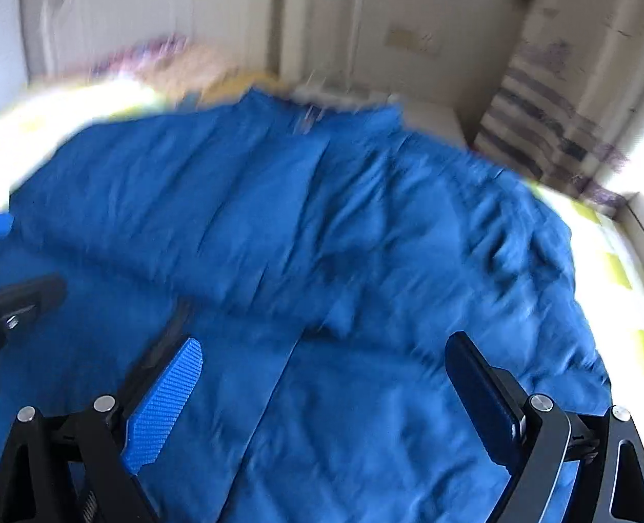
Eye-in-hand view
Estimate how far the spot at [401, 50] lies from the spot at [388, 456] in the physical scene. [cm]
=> approx 106.3 cm
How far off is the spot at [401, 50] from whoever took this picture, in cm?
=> 82.4 cm, roughly.
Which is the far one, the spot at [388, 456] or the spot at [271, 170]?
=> It's the spot at [271, 170].
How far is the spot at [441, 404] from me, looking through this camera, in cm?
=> It's about 13.1 cm away.
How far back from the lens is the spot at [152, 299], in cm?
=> Approximately 16.4 cm.
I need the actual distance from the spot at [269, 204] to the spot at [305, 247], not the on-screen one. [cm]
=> Around 3.8 cm, point to point.
